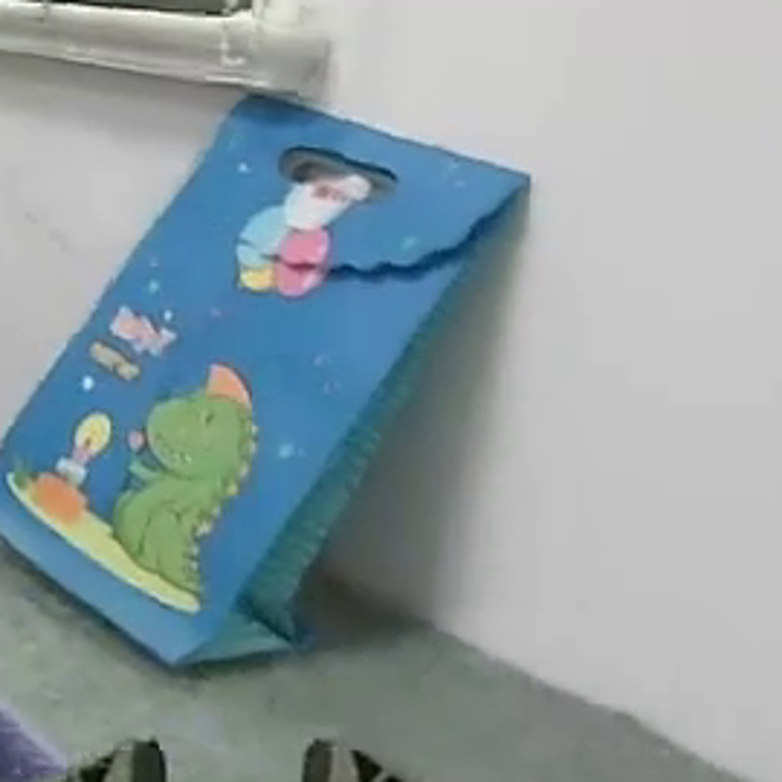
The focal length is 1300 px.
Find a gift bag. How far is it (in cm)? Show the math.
Location: (253, 375)
Edges: (99, 615), (402, 138)
Apparent size = sqrt((402 - 99)**2 + (615 - 138)**2) = 565 px
True size ~ 26.0 cm
Depth = focal length * true size / apparent size = 1300 * 26.0 / 565 = 59.8 cm
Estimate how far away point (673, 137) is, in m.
0.515
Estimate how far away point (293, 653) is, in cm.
59.4
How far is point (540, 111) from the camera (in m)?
0.557
